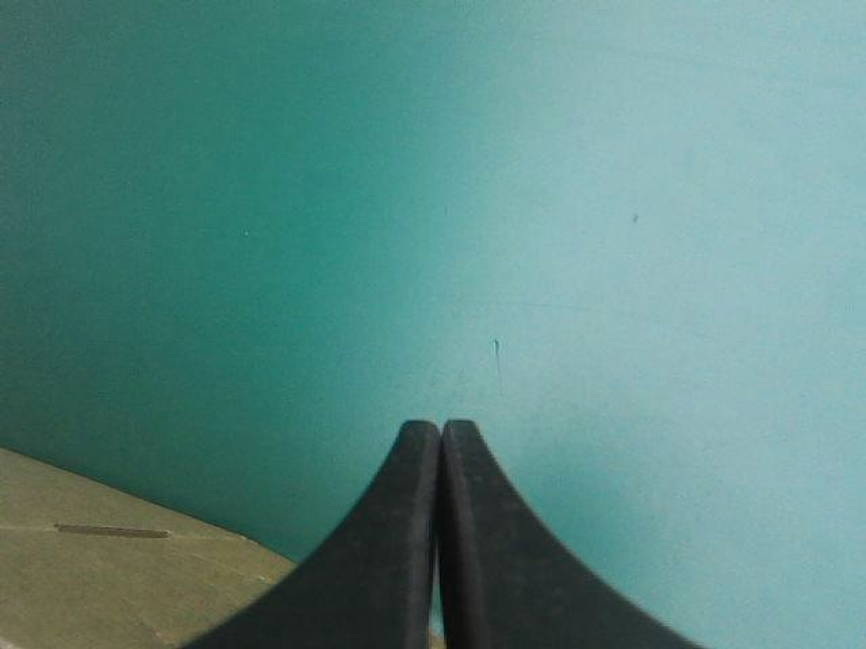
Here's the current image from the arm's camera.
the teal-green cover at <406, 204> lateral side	left
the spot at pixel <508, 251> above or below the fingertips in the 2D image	above
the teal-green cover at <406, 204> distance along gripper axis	0.236 m
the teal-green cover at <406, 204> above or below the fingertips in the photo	above
